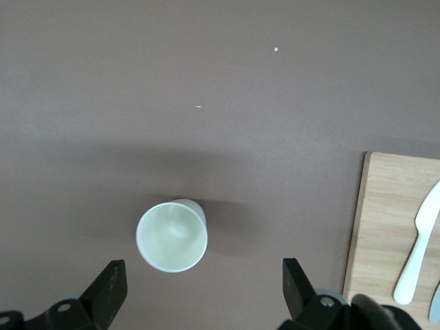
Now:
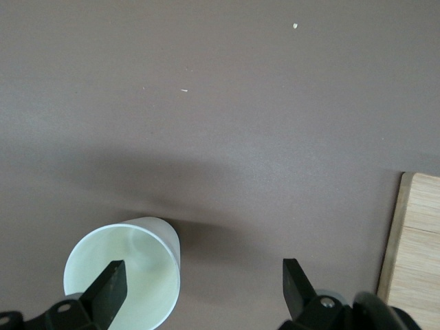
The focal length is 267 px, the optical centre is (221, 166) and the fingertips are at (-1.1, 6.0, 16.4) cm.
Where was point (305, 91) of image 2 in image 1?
[287, 98]
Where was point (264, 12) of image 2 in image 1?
[252, 41]
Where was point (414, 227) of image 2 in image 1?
[374, 192]
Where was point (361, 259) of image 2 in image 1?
[338, 218]
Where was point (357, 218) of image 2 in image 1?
[333, 188]
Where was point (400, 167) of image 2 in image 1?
[363, 148]
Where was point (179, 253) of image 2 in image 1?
[205, 222]
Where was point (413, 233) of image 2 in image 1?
[373, 196]
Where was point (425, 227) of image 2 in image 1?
[382, 191]
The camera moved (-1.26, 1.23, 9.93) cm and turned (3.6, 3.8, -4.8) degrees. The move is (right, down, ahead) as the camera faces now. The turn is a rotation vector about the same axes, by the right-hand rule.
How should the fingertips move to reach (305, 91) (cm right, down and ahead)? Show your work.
In image 1: (287, 98)
Lens distortion: small
With the camera's turn undone = (287, 98) rotated by (-3.6, -3.8, 4.8) degrees = (272, 121)
Shift in x = 272 - 305 = -33 px
Pixels from centre = 272 - 221 = 51 px
Depth = (focal length * move right - pixels from centre * move ahead) / shift = (267 * (-1.26) - 51 * 9.93) / (-33) = (-336.42 - 506.43) / (-33) = -842.85 / (-33) = 25.5 cm
Right of the camera = (x - centre x) * depth / focal length = (305 - 221) * 25.5 / 267 = 8.0 cm
Down from the camera = (y - centre y) * depth / focal length = (91 - 166) * 25.5 / 267 = -7.2 cm
Offset = (right, down, depth) - fingertips = (8.0, -7.2, 25.5) - (-1.1, 6.0, 16.4) = (9.1, -13.2, 9.1) cm
Would closing now pinch that exact spot? no
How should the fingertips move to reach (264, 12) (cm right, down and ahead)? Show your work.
In image 1: (252, 41)
Lens distortion: small
With the camera's turn undone = (252, 41) rotated by (-3.6, -3.8, 4.8) degrees = (243, 64)
Shift in y = 64 - 12 = 52 px
Pixels from centre = 64 - 166 = -102 px
Depth = (focal length * move down - pixels from centre * move ahead) / shift = (267 * 1.23 - (-102) * 9.93) / 52 = (328.41 - (-1012.86)) / 52 = 1341.27 / 52 = 25.8 cm
Right of the camera = (x - centre x) * depth / focal length = (264 - 221) * 25.8 / 267 = 4.2 cm
Down from the camera = (y - centre y) * depth / focal length = (12 - 166) * 25.8 / 267 = -14.9 cm
Offset = (right, down, depth) - fingertips = (4.2, -14.9, 25.8) - (-1.1, 6.0, 16.4) = (5.3, -20.9, 9.4) cm
Would closing now pinch that exact spot? no
